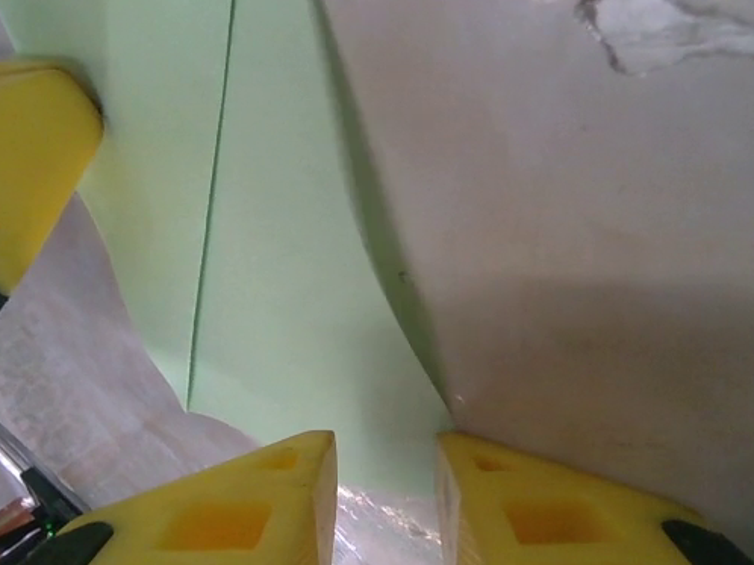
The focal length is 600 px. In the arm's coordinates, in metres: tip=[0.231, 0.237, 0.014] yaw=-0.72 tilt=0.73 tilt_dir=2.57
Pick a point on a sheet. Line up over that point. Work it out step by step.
Sheet: pixel (282, 214)
Going straight down, the gripper lands at: (412, 439)
Offset right in the image ~ -0.027 m
Offset up in the image ~ 0.032 m
Image right, in the arm's axes = (cos(yaw), sin(yaw)) = (cos(-0.72), sin(-0.72)) = (0.752, -0.659)
Image up, in the arm's axes = (-sin(yaw), cos(yaw)) = (0.659, 0.752)
Move = offset right * image right + offset up * image up = -0.027 * (0.752, -0.659) + 0.032 * (0.659, 0.752) = (0.001, 0.042) m
New position = tip + move = (0.231, 0.237) + (0.001, 0.042) = (0.232, 0.279) m
Length of the move = sqrt(0.001**2 + 0.042**2) = 0.042 m
Lined up before the move (within 0.02 m)? 0.042 >= 0.02, so no
